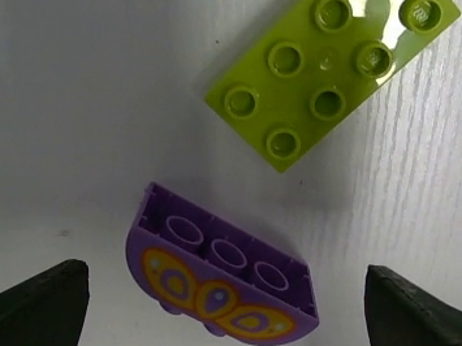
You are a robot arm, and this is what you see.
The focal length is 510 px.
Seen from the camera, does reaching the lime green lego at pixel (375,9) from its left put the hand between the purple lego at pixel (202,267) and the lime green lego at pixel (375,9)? Yes
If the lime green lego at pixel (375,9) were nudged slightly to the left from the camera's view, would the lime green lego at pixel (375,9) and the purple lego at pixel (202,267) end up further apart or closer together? Closer together
